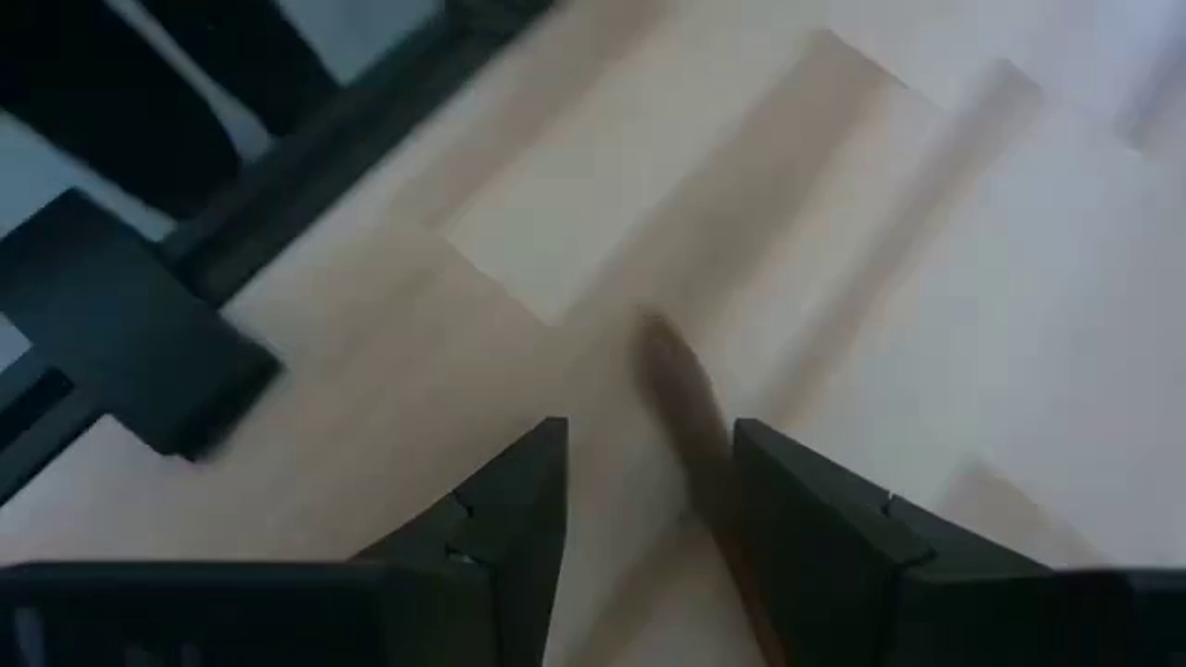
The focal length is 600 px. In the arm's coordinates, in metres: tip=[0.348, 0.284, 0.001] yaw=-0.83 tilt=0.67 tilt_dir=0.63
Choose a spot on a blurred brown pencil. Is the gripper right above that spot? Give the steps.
Blurred brown pencil: pixel (684, 401)
Where the gripper would land: (640, 447)
Offset right in the picture ~ 0.010 m
Offset up in the picture ~ 0.009 m
Picture right, in the arm's axes = (cos(yaw), sin(yaw)) = (cos(-0.83), sin(-0.83)) = (0.675, -0.738)
Picture up, in the arm's axes = (-sin(yaw), cos(yaw)) = (0.738, 0.675)
Move = offset right * picture right + offset up * picture up = 0.010 * (0.675, -0.738) + 0.009 * (0.738, 0.675) = (0.013, -0.001) m
Goal = tip + move = (0.348, 0.284) + (0.013, -0.001) = (0.361, 0.283) m
Length of the move = sqrt(0.013**2 + (-0.001)**2) = 0.013 m
Lined up (within 0.02 m)? 0.013 < 0.02, so yes
